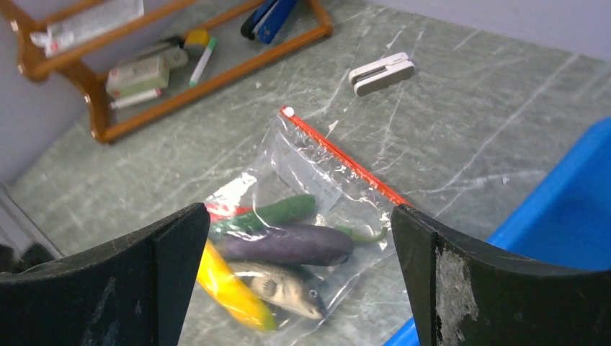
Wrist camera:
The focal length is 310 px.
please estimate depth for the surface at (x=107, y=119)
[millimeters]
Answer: The camera is 609 millimeters from the surface at (x=107, y=119).
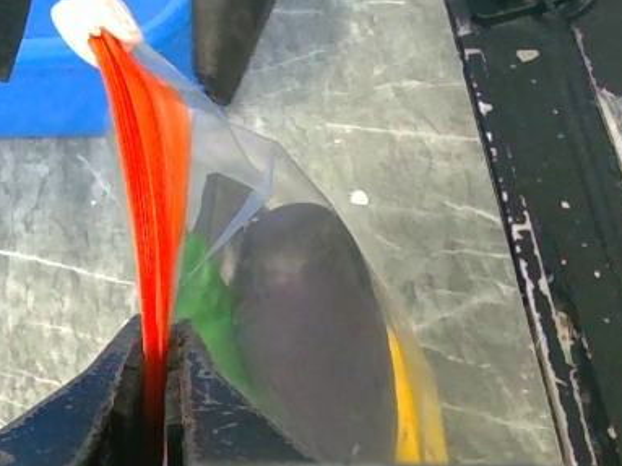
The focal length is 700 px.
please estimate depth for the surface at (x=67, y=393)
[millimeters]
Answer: The camera is 97 millimeters from the surface at (x=67, y=393).
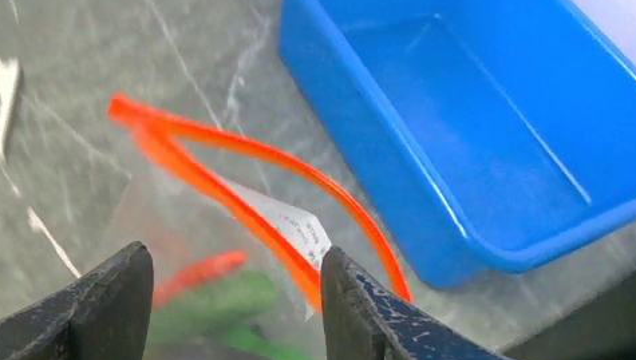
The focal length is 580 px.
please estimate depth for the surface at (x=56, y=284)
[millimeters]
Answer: The camera is 449 millimeters from the surface at (x=56, y=284).
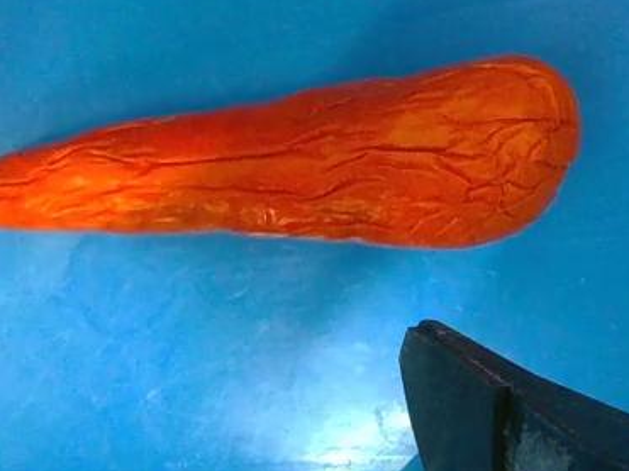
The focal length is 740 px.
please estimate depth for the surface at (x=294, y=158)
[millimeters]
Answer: The camera is 151 millimeters from the surface at (x=294, y=158).
